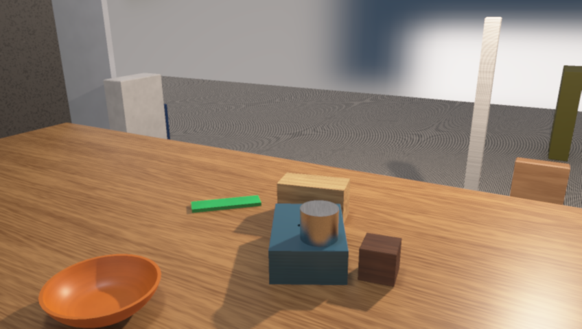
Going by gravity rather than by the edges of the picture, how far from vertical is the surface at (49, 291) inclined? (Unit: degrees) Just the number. 26
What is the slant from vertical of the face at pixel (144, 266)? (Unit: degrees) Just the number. 28
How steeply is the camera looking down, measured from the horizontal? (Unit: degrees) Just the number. 19
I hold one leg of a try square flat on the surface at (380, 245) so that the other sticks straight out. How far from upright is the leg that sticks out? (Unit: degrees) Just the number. 0
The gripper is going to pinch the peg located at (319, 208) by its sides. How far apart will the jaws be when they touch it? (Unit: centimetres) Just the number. 4
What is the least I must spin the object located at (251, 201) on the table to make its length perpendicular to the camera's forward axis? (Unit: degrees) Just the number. 14
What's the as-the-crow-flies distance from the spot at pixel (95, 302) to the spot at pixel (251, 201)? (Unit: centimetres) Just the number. 25
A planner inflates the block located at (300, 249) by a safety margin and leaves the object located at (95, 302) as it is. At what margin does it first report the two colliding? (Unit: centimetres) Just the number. 10
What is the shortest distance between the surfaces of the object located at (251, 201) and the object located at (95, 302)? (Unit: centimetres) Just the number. 15
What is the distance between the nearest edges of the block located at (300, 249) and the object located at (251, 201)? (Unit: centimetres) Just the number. 8
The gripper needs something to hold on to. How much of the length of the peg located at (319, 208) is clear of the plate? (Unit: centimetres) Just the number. 3
